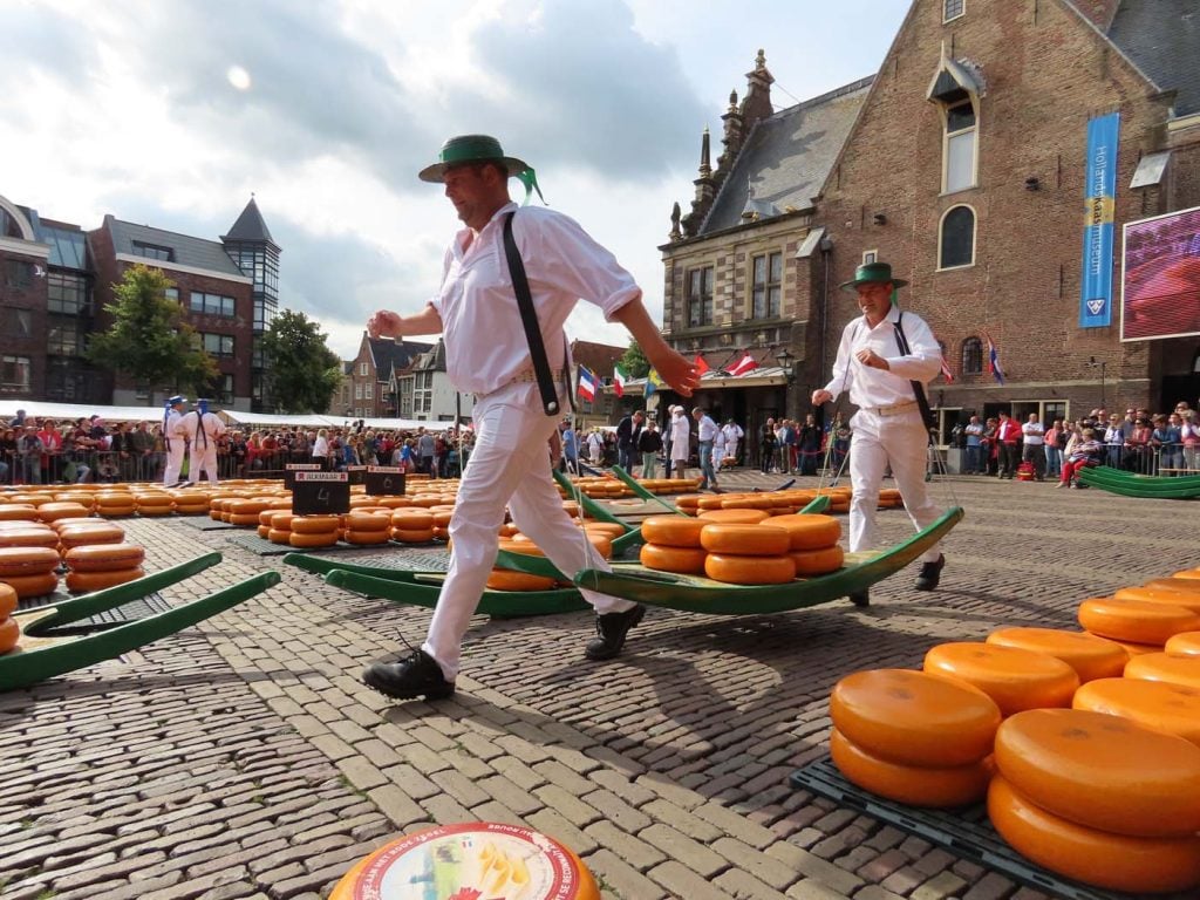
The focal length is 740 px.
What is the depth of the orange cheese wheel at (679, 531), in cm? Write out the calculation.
Opposite edges: (640, 526), (700, 534)
Real size ≈ 32.8 cm
Apparent size = sqrt((700 - 640)^2 + (534 - 526)^2) = 61 px
Depth = focal length * real size / apparent size = 740 * 32.8 / 61 = 397.9 cm
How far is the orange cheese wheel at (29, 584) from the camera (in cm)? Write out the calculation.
Opposite edges: (0, 582), (57, 577)
Real size ≈ 36.2 cm
Apparent size = sqrt((57 - 0)^2 + (582 - 577)^2) = 57 px
Depth = focal length * real size / apparent size = 740 * 36.2 / 57 = 470.0 cm
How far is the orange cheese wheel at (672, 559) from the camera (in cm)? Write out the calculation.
Opposite edges: (639, 556), (704, 562)
Real size ≈ 35.8 cm
Apparent size = sqrt((704 - 639)^2 + (562 - 556)^2) = 65 px
Depth = focal length * real size / apparent size = 740 * 35.8 / 65 = 407.6 cm
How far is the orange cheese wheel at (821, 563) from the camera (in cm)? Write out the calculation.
Opposite edges: (793, 565), (844, 557)
Real size ≈ 27.4 cm
Apparent size = sqrt((844 - 793)^2 + (565 - 557)^2) = 52 px
Depth = focal length * real size / apparent size = 740 * 27.4 / 52 = 389.9 cm
